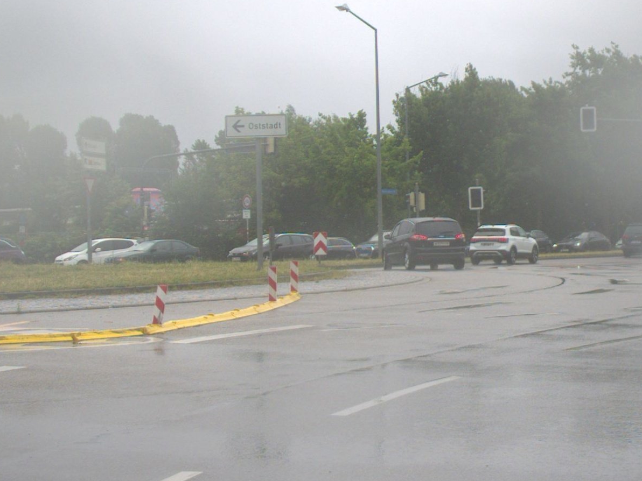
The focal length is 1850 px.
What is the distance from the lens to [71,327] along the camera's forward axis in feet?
72.1

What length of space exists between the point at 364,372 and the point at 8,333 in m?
6.50

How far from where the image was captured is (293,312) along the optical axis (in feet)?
86.8

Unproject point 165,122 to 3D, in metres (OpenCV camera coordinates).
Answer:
(-3.11, -2.34, 36.91)

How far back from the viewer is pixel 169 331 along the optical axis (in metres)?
21.6

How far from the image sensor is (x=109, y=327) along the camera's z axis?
2258cm

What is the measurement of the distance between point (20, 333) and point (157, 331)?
5.75 feet

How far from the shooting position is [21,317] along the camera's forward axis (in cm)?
2467

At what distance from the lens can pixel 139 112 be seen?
36832 millimetres

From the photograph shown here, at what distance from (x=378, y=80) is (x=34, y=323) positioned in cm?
1495

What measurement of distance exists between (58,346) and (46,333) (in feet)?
5.52

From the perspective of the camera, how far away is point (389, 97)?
36.8 meters

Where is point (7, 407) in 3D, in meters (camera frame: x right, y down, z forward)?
(-2.40, 1.27, 14.21)

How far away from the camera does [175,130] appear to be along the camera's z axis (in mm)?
36871

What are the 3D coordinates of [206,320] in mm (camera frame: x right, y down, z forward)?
(-1400, 979, 22628)

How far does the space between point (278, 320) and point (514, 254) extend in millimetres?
48542

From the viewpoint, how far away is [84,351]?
19.1 m
